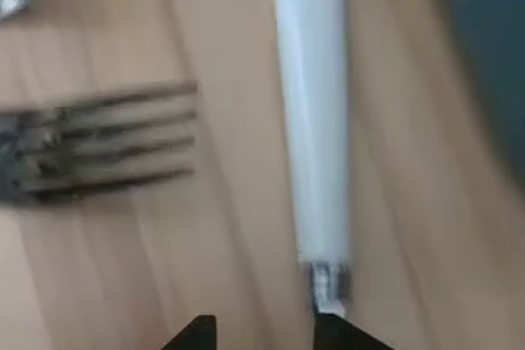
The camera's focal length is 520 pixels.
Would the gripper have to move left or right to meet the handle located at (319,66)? right
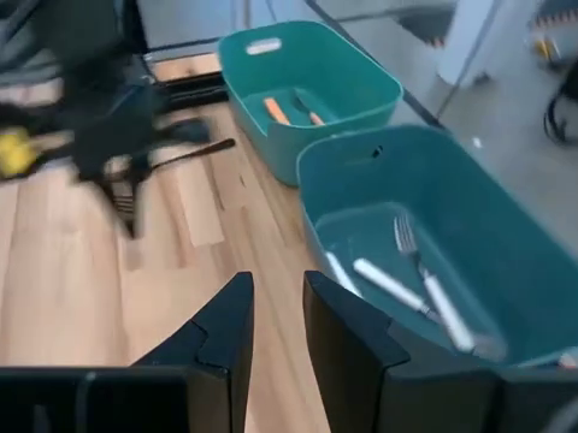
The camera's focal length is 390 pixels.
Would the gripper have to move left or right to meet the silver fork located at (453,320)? right
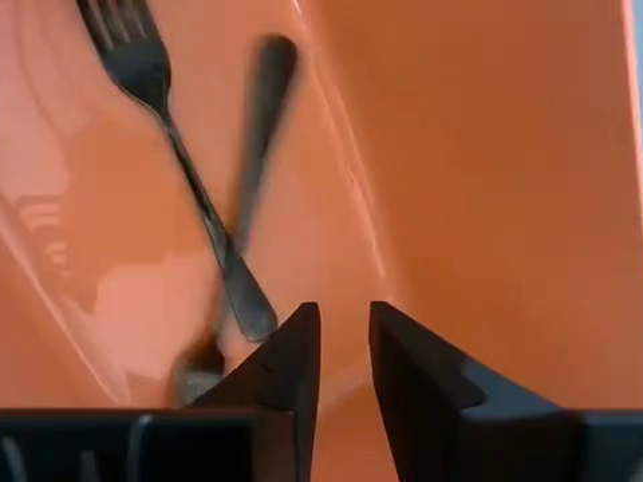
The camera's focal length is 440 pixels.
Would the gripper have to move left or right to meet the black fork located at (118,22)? left
